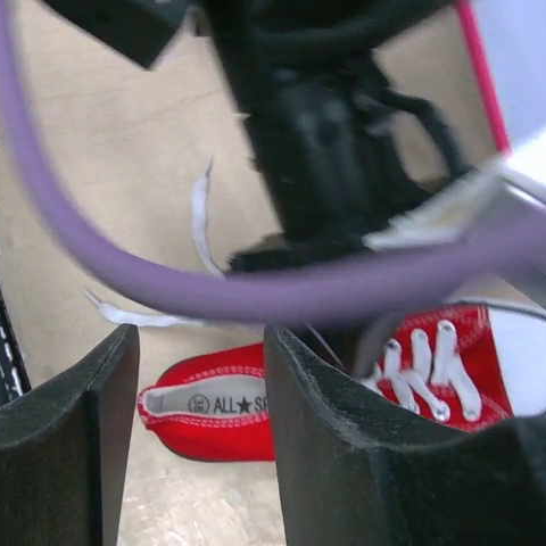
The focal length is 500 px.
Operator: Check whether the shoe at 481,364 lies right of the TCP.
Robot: yep
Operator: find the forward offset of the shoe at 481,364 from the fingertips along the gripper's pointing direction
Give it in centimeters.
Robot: 5.2cm
